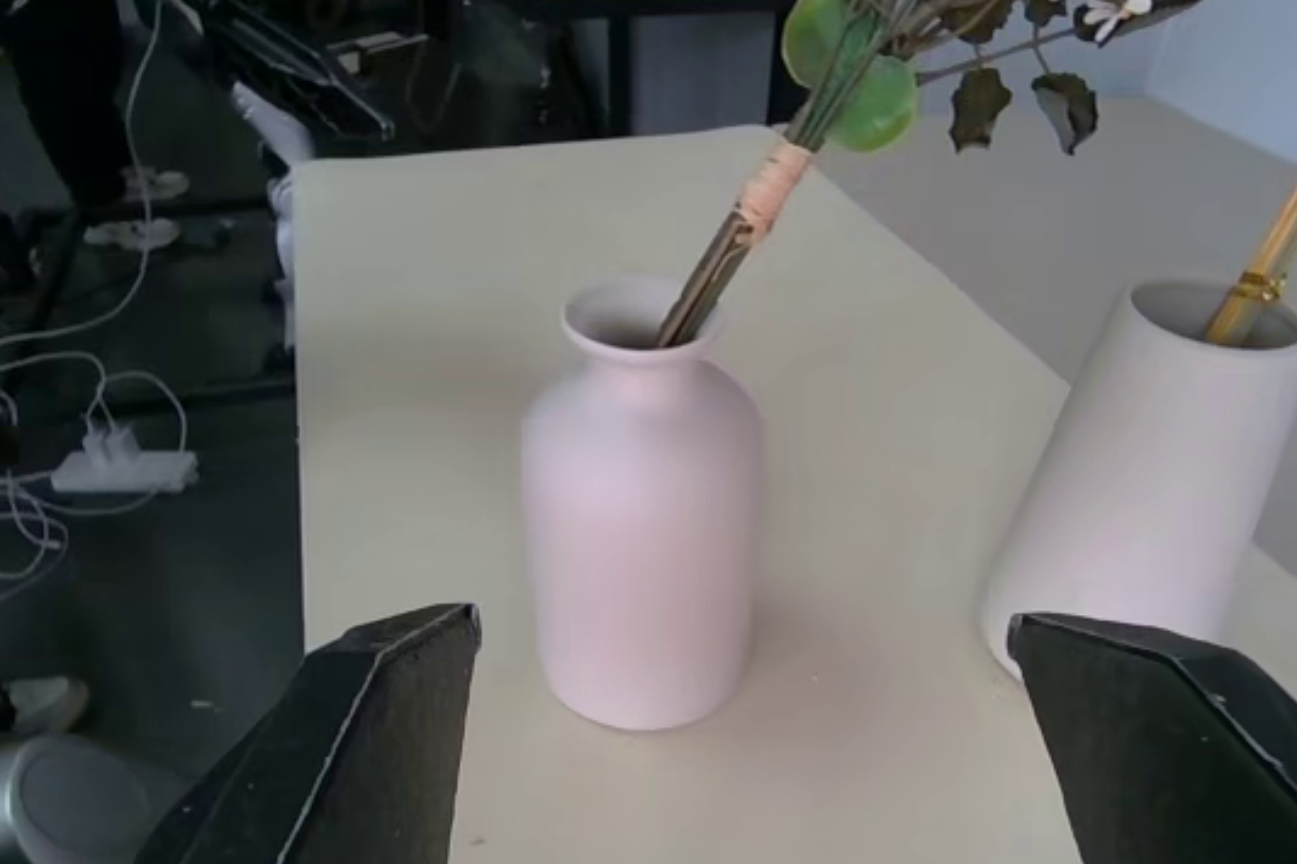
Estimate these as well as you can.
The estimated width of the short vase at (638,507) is 0.07 m.
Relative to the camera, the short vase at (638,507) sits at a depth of 0.27 m.
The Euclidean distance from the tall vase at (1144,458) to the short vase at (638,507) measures 0.15 m.
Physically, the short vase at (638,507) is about 0.14 m in length.
